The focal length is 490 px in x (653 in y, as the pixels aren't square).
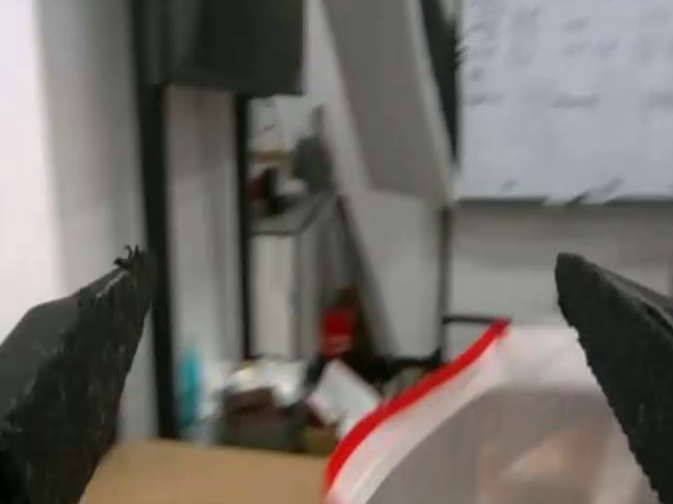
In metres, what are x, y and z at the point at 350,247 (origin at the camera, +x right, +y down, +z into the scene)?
(0.079, -0.019, 2.833)

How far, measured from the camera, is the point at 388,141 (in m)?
1.733

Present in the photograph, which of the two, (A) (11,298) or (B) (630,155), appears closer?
(A) (11,298)

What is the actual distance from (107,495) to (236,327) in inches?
30.97

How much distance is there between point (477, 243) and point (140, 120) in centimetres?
229.8

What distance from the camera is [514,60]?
2412 mm

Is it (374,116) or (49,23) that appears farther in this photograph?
(374,116)

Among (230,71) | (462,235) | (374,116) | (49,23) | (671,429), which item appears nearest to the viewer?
(671,429)

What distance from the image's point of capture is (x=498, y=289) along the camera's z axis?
2827mm

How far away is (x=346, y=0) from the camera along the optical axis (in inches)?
62.39

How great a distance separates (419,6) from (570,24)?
1289 millimetres

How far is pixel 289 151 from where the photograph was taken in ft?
8.889

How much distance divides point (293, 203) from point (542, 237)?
1.453 metres

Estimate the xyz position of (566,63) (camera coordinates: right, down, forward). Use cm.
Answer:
(110.2, -67.8, 237.9)

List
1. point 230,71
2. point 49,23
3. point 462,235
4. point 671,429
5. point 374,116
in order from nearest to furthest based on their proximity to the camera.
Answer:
point 671,429, point 49,23, point 230,71, point 374,116, point 462,235

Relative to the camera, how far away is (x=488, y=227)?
2.769 meters

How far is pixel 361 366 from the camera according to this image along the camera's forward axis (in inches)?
106.77

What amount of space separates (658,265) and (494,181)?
1007mm

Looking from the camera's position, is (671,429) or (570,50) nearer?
(671,429)

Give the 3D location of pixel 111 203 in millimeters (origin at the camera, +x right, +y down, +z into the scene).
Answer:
(-392, -63, 836)

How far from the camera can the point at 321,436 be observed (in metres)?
1.677

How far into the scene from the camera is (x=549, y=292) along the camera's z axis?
9.083 feet

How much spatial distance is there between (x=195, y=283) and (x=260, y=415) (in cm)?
27.8
